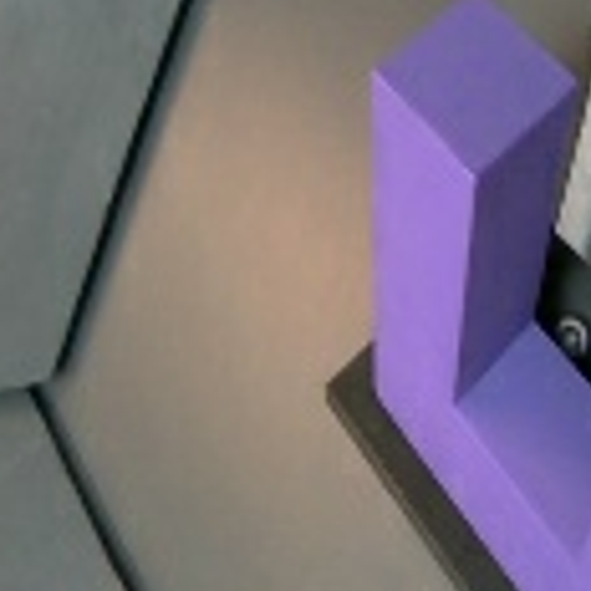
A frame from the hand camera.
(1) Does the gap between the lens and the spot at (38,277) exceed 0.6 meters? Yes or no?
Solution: no
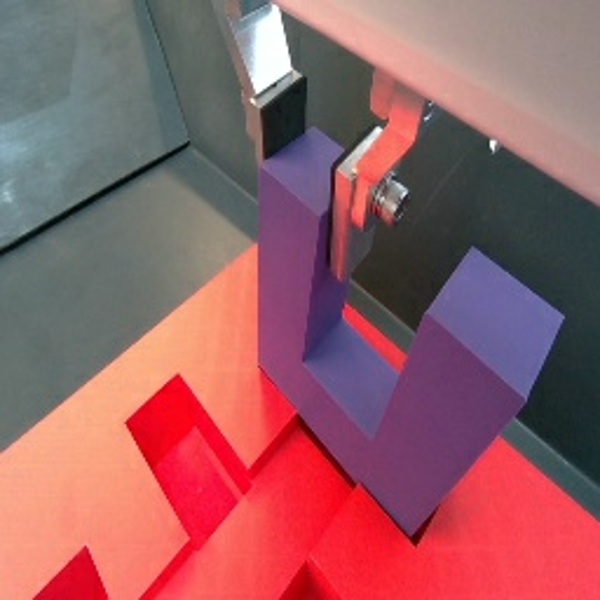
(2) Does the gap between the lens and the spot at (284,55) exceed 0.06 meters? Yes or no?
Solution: yes
